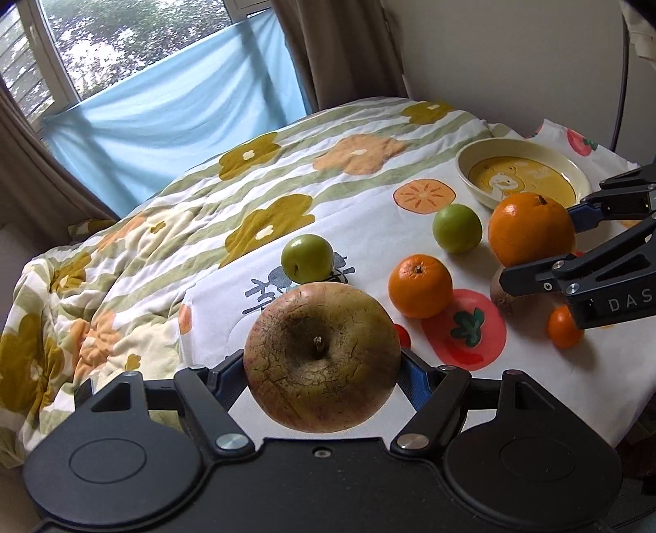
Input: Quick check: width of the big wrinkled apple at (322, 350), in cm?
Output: 6.4cm
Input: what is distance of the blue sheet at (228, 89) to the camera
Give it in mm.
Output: 1258mm
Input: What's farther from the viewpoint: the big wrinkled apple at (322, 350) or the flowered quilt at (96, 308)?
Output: The flowered quilt
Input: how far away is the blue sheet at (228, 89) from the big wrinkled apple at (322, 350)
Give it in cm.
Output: 158.9cm
